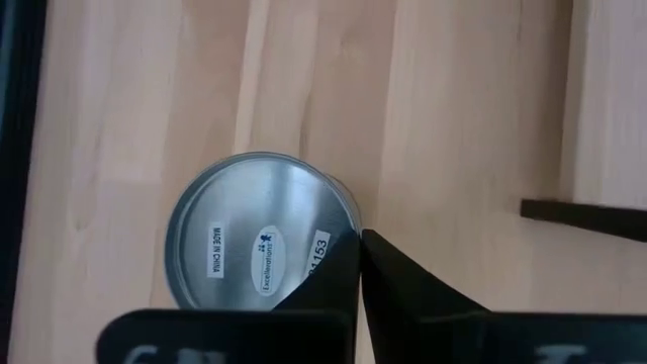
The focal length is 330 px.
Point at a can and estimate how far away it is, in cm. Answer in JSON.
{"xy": [264, 215], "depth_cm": 11.4}
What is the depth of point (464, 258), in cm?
19.4
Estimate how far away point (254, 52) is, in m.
0.212
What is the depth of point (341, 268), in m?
0.076
